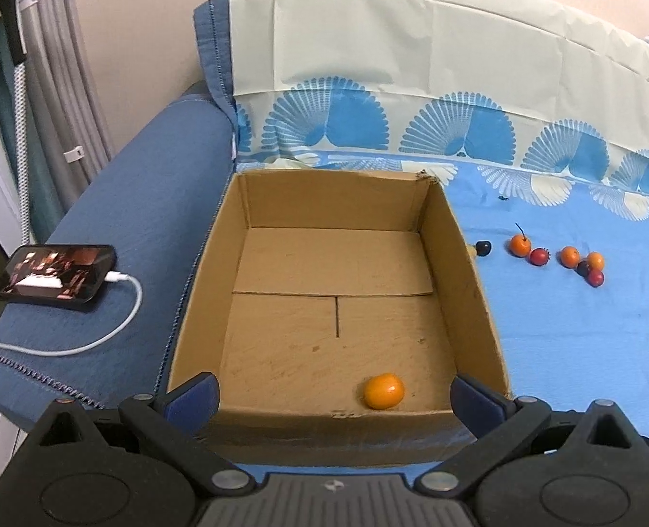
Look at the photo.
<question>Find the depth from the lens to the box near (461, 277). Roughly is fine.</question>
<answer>37 cm.</answer>
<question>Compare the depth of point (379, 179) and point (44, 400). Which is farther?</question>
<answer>Point (379, 179).</answer>
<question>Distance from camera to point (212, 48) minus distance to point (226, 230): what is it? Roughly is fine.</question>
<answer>17 cm.</answer>
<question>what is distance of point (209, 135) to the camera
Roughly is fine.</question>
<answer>59 cm.</answer>
